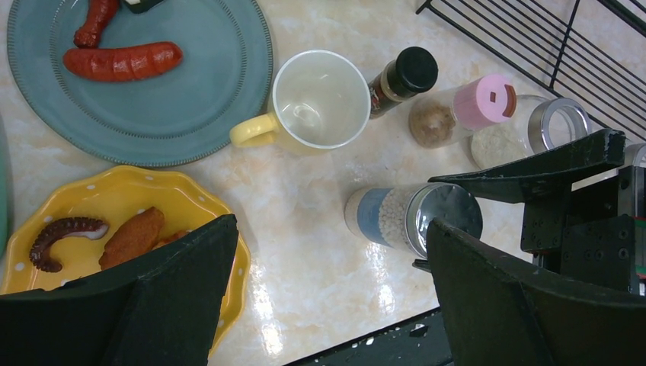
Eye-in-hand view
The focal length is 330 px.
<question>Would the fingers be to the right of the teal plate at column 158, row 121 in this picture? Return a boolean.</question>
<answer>true</answer>
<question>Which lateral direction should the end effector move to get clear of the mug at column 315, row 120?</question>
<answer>right</answer>
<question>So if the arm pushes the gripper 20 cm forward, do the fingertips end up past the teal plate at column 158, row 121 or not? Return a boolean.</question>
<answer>true</answer>
